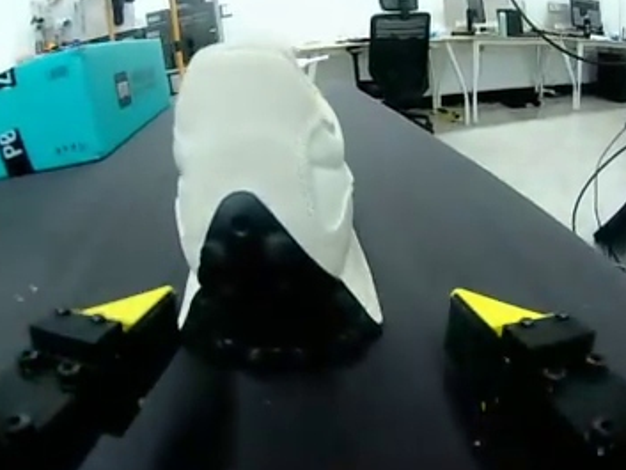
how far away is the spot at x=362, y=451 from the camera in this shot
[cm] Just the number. 11.2
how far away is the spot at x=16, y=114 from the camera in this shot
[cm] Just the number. 38.3
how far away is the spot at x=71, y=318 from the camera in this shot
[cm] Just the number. 7.1
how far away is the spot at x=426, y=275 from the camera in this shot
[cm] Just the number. 19.0
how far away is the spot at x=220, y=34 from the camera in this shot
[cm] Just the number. 257.9
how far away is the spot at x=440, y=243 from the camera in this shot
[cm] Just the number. 21.3
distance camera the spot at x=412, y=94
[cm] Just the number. 253.9
